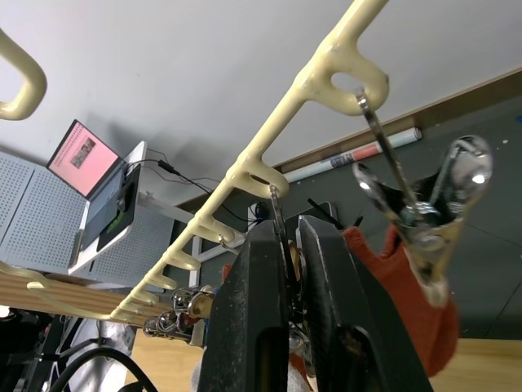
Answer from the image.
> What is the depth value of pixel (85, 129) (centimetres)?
118 cm
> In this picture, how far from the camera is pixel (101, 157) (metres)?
1.23 m
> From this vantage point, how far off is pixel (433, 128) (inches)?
44 in
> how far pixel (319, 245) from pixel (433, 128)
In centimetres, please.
121 cm
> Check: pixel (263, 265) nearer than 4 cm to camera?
no
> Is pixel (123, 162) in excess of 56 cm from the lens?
yes
